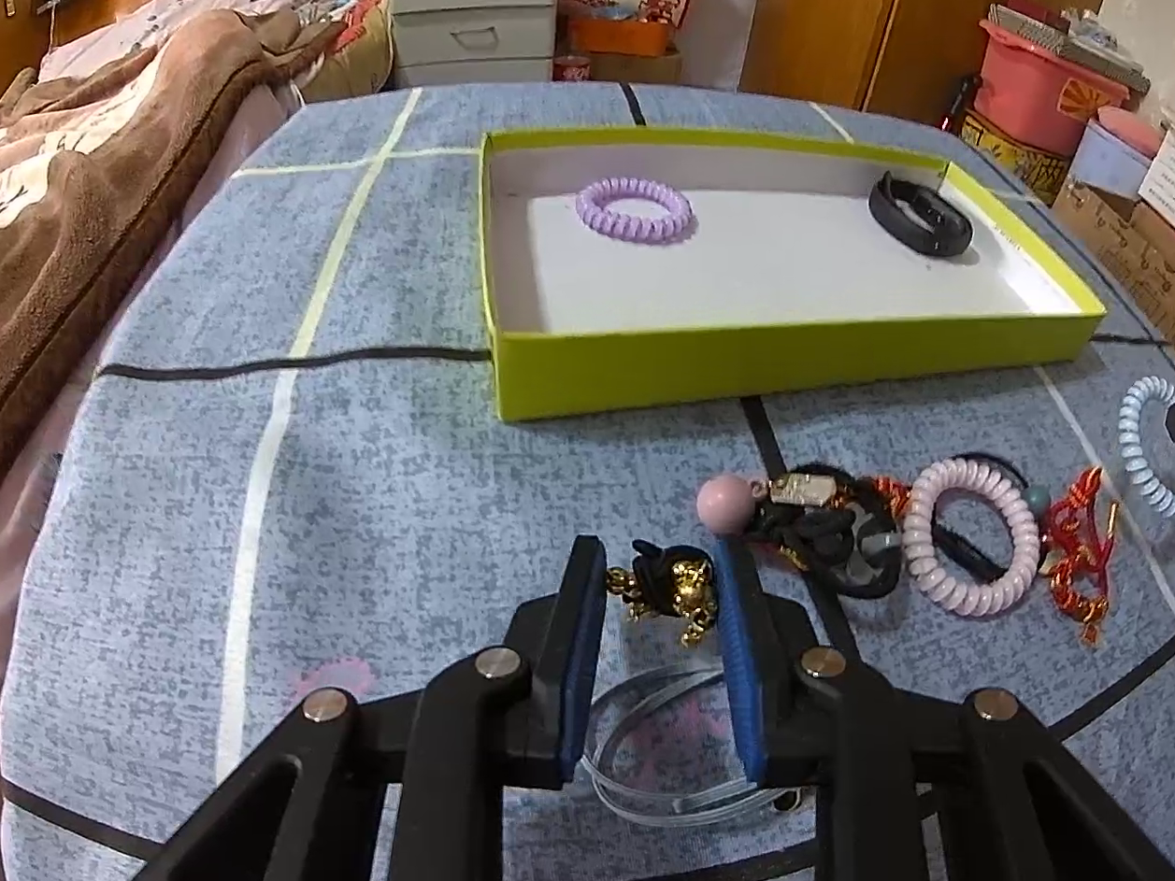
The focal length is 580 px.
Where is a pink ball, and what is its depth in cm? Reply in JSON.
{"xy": [727, 504], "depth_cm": 14.3}
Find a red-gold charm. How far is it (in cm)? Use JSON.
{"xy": [1078, 556], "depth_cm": 15.4}
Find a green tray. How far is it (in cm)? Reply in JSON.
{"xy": [788, 360], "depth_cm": 17.7}
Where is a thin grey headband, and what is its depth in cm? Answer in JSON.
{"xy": [666, 733], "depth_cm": 11.7}
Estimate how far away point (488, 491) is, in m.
0.153
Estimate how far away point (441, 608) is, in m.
0.130
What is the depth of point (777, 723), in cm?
6.6
